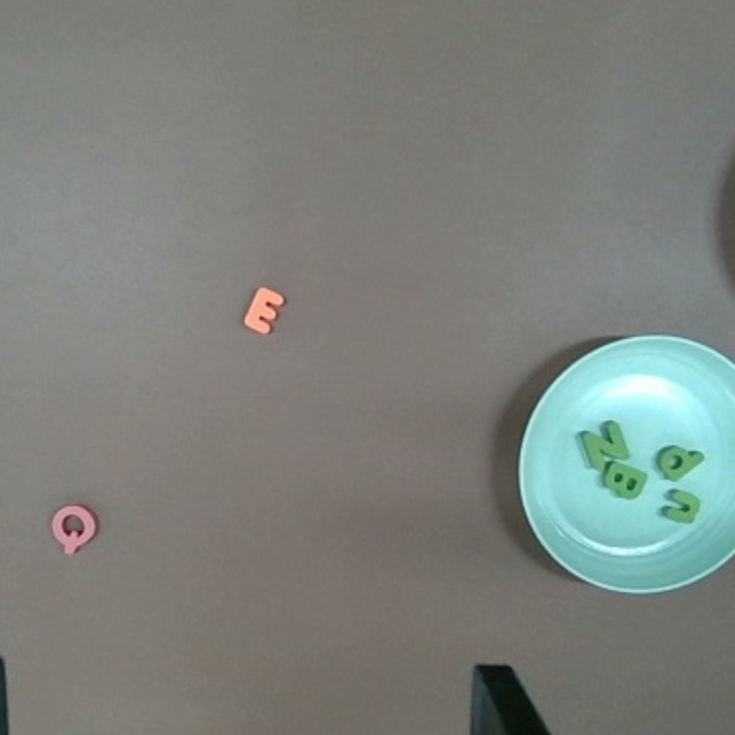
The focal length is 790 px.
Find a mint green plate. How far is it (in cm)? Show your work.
Pixel: (672, 393)
Edges: (647, 337), (647, 591)
Span in the image = 591 - 337 = 254 px
Actual span: about 19.6 cm
Depth = focal length * actual span / span in the image = 790 * 19.6 / 254 = 61.0 cm
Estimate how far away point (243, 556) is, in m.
0.625
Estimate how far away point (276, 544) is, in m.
0.625
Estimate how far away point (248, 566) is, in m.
0.626
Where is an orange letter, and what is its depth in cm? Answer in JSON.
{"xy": [268, 301], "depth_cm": 59.6}
